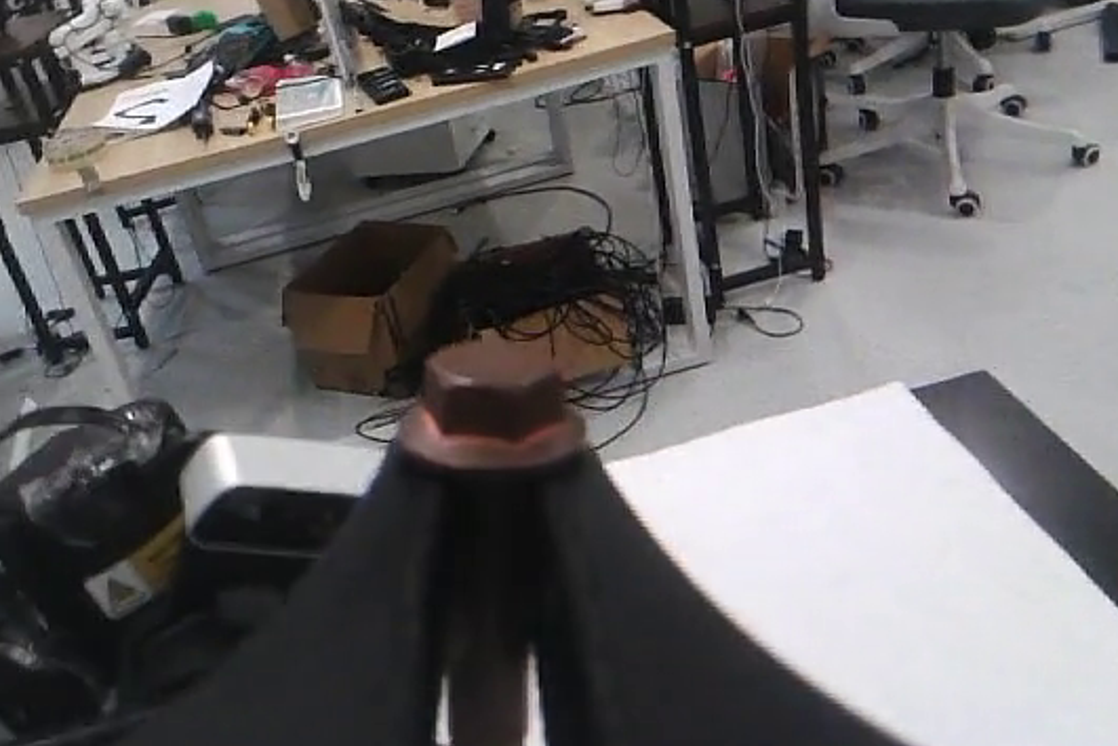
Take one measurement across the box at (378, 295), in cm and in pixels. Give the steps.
Real size ~ 45.4 cm
Endpoints: (306, 368), (445, 229)
Size in the image = sqrt((445 - 306)**2 + (368 - 229)**2) = 197 px
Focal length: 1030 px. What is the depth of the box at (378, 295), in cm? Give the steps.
Distance = focal length * real size / size in the image = 1030 * 45.4 / 197 = 237.4 cm
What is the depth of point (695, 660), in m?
0.072
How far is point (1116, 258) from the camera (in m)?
2.193
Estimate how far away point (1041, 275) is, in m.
2.197
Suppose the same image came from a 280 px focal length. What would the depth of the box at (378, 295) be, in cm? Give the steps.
Distance = focal length * real size / size in the image = 280 * 45.4 / 197 = 64.5 cm
